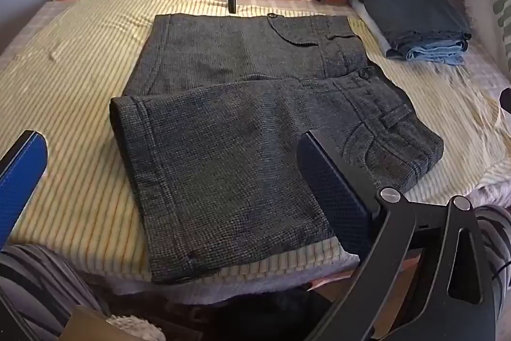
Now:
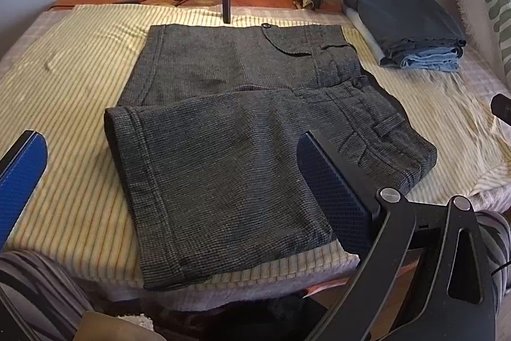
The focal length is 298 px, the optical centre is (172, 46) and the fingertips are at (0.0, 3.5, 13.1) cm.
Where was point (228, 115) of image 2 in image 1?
[235, 105]
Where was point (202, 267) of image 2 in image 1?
[211, 259]
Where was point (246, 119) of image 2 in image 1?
[254, 109]
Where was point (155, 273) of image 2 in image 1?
[164, 266]
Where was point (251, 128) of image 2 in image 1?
[259, 118]
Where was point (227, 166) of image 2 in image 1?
[235, 156]
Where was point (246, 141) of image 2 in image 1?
[254, 131]
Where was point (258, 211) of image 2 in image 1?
[267, 202]
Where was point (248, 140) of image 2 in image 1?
[256, 129]
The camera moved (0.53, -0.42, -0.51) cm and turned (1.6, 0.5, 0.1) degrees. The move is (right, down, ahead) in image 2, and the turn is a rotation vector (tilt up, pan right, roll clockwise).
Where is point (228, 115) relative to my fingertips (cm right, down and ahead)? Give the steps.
Same point in image 1: (235, 105)
Lens distortion: small
With the camera's turn undone = (235, 105) rotated by (-1.6, -0.5, -0.1) degrees = (233, 113)
Parallax in x = 233 − 228 = 5 px, too small to triangulate
Depth by eye ≈ 34.3 cm
Right of the camera ≈ 6.6 cm
Down from the camera ≈ 8.3 cm
From the fingertips = (right, down, depth) − fingertips = (6.6, 8.3, 34.3) − (0.0, 3.5, 13.1) = (6.6, 4.8, 21.2) cm
Would closing now pinch that exact spot? no
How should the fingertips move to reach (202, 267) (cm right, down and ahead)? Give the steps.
Same point in image 1: (211, 259)
Lens distortion: too large to triangulate
Depth by eye ≈ 18.6 cm
Right of the camera ≈ 2.3 cm
Down from the camera ≈ 17.4 cm
From the fingertips = (right, down, depth) − fingertips = (2.3, 17.4, 18.6) − (0.0, 3.5, 13.1) = (2.3, 13.9, 5.5) cm
Would closing now pinch that exact spot? no
